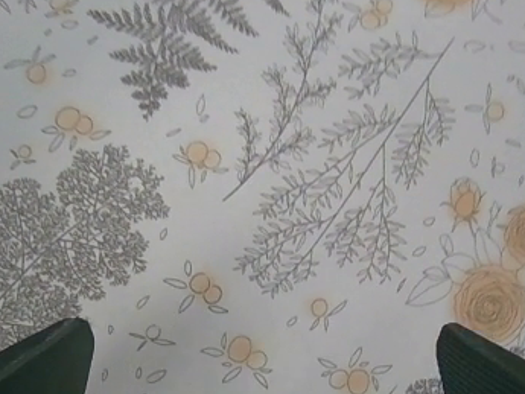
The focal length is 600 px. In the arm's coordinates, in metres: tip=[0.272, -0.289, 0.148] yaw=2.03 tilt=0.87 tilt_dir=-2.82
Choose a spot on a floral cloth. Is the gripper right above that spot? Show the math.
Floral cloth: at (271, 134)
Where the gripper would land: (219, 296)
Gap right in the picture ≈ 0.024 m
Gap up in the picture ≈ 0.076 m
Picture right, in the arm's axes = (cos(yaw), sin(yaw)) = (cos(2.03), sin(2.03)) = (-0.443, 0.896)
Picture up, in the arm's axes = (-sin(yaw), cos(yaw)) = (-0.896, -0.443)
Move = gap right × picture right + gap up × picture up = 0.024 × (-0.443, 0.896) + 0.076 × (-0.896, -0.443) = (-0.079, -0.012) m
Target = tip + move = (0.272, -0.289) + (-0.079, -0.012) = (0.193, -0.301) m
Length of the move = √((-0.079)² + (-0.012)²) = 0.080 m
Lined up (within 0.02 m)? 0.080 ≥ 0.02, so no
